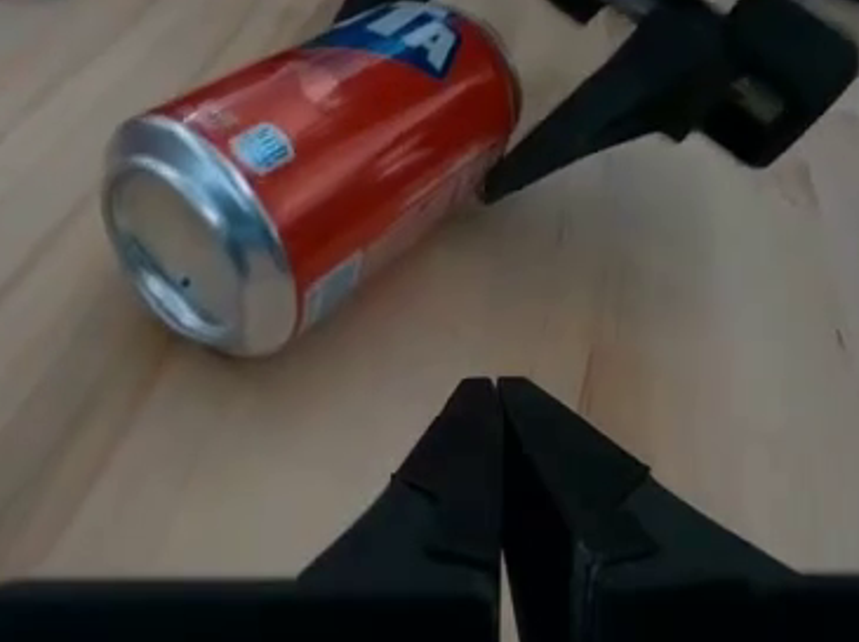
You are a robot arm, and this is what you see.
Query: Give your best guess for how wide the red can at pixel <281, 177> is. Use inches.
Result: 2.4
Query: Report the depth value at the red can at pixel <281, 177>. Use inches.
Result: 6.7
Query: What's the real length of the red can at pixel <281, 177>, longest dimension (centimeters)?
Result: 12.3
